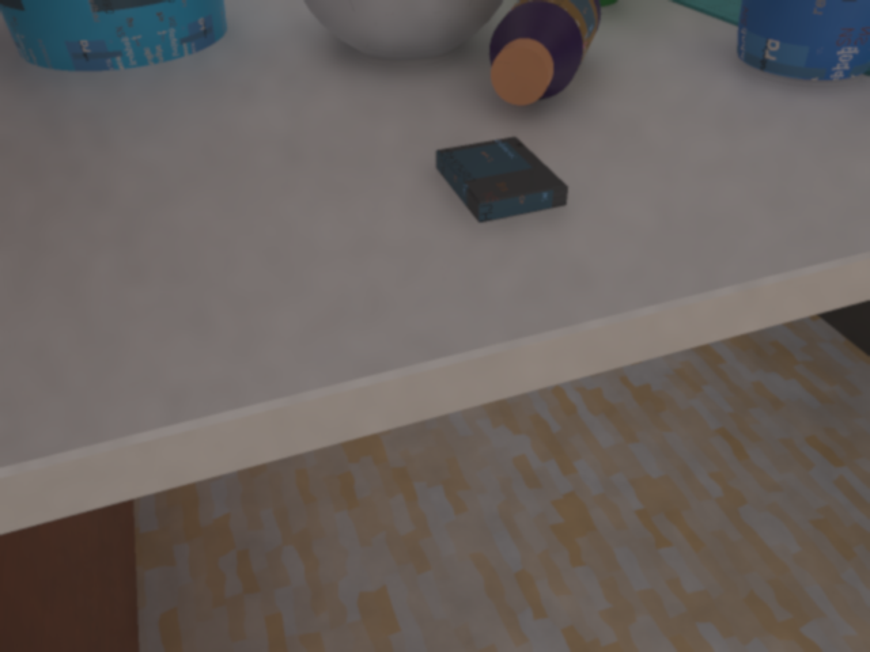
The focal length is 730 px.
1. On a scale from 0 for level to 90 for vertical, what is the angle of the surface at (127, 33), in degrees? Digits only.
87
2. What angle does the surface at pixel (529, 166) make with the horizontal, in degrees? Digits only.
0
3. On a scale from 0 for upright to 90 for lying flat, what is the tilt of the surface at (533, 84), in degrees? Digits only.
0
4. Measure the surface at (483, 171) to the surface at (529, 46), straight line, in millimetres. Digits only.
85
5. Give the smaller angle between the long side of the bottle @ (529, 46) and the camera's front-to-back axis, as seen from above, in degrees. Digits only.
19
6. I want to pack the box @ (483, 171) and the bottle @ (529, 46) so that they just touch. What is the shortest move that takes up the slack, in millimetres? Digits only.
37
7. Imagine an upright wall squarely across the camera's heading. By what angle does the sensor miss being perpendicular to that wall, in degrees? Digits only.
51
